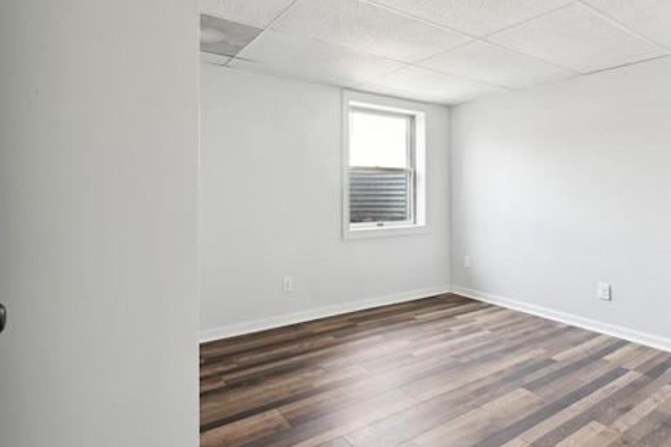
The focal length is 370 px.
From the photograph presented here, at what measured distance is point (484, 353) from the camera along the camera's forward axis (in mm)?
2848

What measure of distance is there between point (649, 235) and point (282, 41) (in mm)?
3219

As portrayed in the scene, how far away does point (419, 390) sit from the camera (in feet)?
7.69

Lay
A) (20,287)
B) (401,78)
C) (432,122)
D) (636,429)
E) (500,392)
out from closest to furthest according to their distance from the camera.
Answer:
1. (20,287)
2. (636,429)
3. (500,392)
4. (401,78)
5. (432,122)

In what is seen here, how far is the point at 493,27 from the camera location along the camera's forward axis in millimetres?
2259

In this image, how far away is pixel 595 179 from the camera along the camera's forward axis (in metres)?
3.20

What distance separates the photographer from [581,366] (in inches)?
104

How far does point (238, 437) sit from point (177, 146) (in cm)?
154

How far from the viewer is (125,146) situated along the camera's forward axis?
0.93 m

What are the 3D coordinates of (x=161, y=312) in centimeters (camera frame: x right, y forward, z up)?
(-46, 101, -23)

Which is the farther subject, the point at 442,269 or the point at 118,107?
the point at 442,269

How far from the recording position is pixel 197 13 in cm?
100

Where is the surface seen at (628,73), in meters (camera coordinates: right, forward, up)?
(2.42, 2.94, 1.24)

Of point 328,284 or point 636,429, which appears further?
point 328,284

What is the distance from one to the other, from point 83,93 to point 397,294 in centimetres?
367

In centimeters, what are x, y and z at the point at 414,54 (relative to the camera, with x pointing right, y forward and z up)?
(60, 272, 129)

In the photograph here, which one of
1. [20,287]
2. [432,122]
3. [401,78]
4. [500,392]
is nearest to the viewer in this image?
[20,287]

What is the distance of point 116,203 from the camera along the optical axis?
931mm

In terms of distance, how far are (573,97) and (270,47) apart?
108 inches

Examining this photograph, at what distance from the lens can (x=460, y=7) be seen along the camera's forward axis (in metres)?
2.02

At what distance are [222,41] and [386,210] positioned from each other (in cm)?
247

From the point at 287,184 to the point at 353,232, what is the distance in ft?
2.85

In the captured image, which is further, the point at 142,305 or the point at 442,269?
the point at 442,269
